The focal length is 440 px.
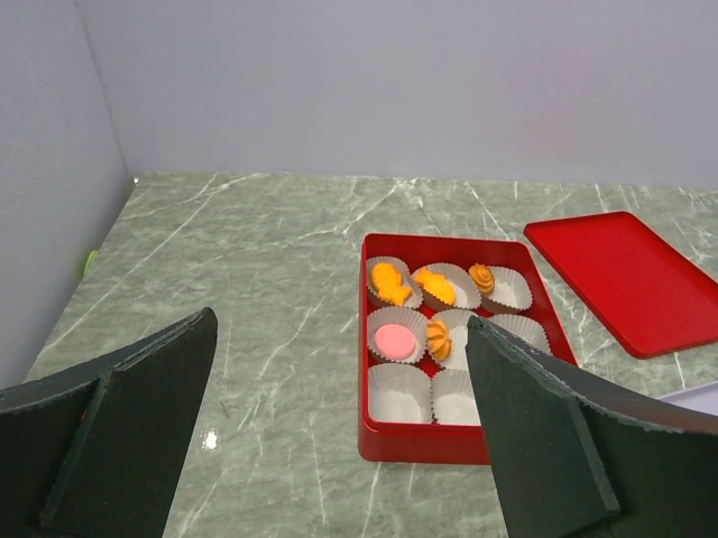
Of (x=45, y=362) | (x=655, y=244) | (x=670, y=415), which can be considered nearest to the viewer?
(x=670, y=415)

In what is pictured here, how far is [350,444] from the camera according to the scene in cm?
39.6

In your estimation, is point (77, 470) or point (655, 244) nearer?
point (77, 470)

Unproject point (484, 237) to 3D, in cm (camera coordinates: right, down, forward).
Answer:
(18.4, -5.1, 63.7)

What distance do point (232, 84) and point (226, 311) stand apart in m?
0.35

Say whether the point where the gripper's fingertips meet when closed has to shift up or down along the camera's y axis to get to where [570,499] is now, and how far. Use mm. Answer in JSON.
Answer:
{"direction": "down", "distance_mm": 23}

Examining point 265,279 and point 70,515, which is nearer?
point 70,515

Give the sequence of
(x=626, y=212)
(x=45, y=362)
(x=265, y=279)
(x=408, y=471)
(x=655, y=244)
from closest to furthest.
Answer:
(x=408, y=471)
(x=45, y=362)
(x=265, y=279)
(x=655, y=244)
(x=626, y=212)

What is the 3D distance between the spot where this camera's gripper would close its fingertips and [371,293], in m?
0.35

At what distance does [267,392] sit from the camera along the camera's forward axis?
0.43 metres

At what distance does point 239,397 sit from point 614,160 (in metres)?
0.72

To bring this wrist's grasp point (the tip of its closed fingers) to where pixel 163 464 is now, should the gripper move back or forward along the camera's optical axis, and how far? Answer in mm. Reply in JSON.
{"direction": "back", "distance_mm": 39}

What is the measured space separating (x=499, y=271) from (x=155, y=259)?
0.44 m

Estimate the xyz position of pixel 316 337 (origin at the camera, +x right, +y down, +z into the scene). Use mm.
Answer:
(-44, 73, 483)

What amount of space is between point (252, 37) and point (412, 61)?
226 mm

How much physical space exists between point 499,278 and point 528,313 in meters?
0.07

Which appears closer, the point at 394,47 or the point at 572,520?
the point at 572,520

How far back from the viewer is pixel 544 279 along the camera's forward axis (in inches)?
22.82

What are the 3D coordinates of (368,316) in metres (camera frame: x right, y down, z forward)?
(0.012, 0.049, 0.482)

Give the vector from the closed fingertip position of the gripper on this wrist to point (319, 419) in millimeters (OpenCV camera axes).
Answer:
(-30, 121, 263)

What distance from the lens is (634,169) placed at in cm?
76.6

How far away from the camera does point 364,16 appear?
23.20 inches

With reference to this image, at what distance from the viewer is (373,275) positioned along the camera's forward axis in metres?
0.53

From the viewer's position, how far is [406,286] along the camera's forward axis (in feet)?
1.74

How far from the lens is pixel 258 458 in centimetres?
38.1

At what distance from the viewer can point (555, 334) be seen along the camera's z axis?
0.45m
